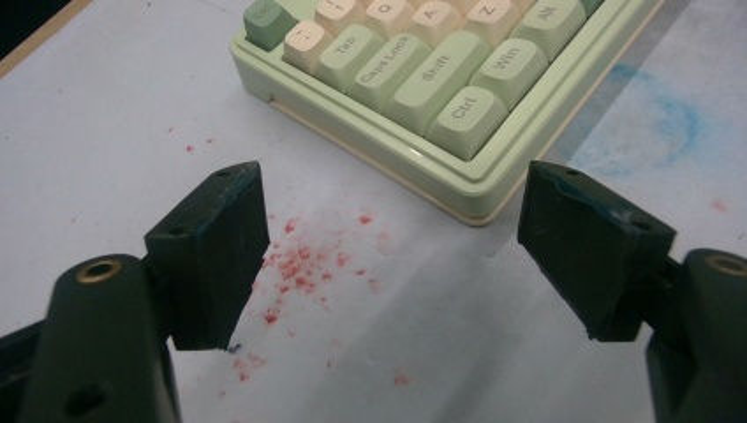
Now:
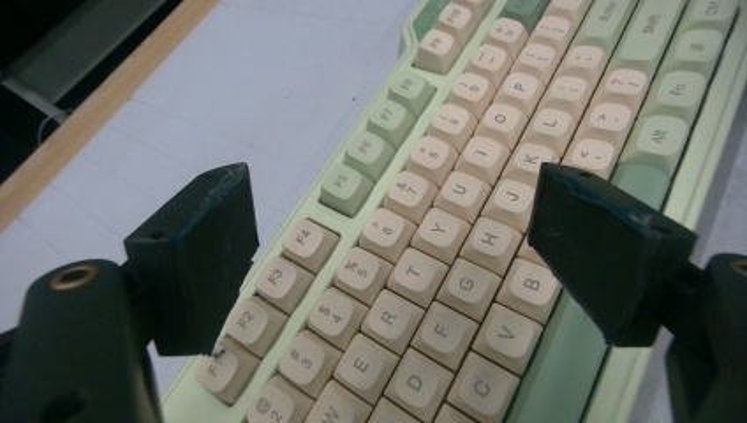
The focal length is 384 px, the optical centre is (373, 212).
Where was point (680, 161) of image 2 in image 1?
out of view
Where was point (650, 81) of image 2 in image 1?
out of view
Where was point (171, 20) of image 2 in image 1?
out of view
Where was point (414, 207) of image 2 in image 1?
out of view
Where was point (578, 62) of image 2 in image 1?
out of view
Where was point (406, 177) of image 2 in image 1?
out of view
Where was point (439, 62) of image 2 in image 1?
out of view
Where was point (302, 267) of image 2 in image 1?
out of view
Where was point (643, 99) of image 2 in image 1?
out of view
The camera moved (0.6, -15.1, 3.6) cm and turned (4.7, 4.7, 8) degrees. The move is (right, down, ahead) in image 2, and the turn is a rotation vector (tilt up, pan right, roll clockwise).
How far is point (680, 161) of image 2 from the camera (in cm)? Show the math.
Match in image 1: out of view, so can't triangulate
Estimated depth ≈ 14.3 cm
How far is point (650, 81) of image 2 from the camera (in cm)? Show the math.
Match in image 1: out of view, so can't triangulate
Estimated depth ≈ 15.6 cm
